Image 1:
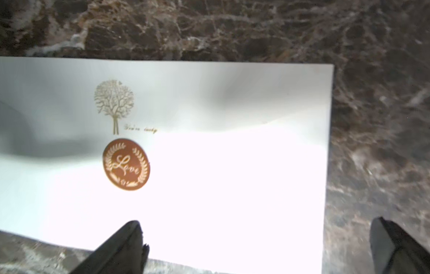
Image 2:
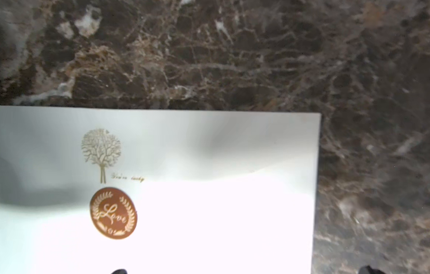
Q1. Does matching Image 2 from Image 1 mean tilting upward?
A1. Yes.

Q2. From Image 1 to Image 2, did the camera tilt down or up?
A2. Up.

